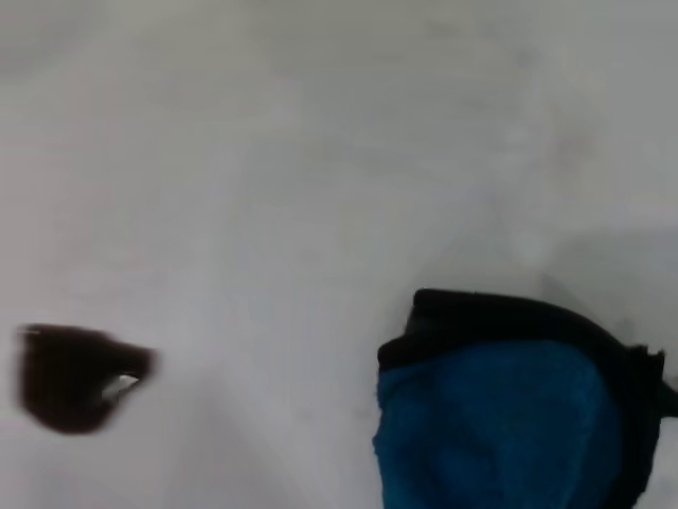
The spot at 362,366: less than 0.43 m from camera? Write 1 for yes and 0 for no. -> 1
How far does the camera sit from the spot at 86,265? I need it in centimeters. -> I'd estimate 23.1 cm.
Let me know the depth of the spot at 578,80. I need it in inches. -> About 9.4 in.
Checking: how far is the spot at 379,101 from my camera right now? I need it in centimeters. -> The spot at 379,101 sits about 23.9 cm away.
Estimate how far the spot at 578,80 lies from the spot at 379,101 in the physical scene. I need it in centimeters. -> 7.3 cm or so.
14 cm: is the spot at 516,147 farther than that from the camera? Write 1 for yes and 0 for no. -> 1
